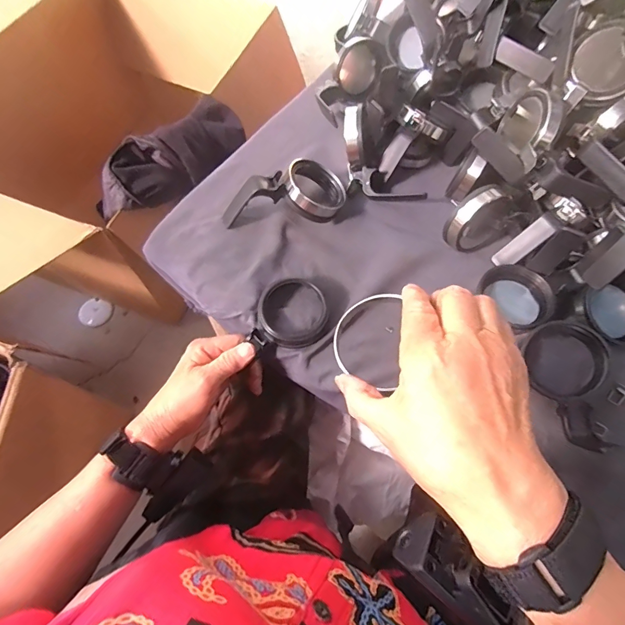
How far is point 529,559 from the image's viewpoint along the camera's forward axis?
176 mm

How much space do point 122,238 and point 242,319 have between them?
0.35 m

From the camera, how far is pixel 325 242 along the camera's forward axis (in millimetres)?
432

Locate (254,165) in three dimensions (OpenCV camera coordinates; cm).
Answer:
(-7.1, -18.0, 47.5)

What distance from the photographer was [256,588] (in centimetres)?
27.5

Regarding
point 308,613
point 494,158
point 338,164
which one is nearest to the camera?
point 308,613

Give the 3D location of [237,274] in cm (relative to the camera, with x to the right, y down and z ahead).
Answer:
(-8.0, -4.1, 41.4)

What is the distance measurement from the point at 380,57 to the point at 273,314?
37.3 cm

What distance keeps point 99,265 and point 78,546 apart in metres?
0.46

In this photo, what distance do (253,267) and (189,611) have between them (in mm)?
291

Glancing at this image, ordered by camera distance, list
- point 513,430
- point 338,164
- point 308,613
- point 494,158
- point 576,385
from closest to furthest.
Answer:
point 513,430, point 308,613, point 576,385, point 494,158, point 338,164

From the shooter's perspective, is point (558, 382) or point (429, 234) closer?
point (558, 382)

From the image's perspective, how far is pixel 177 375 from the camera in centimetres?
36.0

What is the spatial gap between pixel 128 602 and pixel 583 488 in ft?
1.15

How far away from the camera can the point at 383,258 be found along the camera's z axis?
0.42 m

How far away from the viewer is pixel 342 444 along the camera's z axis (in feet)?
1.77

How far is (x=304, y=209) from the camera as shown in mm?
423

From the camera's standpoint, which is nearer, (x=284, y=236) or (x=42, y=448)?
(x=284, y=236)

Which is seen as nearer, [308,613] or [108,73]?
[308,613]

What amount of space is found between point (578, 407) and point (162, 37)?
52.34 inches

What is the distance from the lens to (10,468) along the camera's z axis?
0.47m

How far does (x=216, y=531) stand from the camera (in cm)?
34.9

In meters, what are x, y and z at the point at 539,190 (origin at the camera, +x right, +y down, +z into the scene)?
(0.234, -0.125, 0.401)
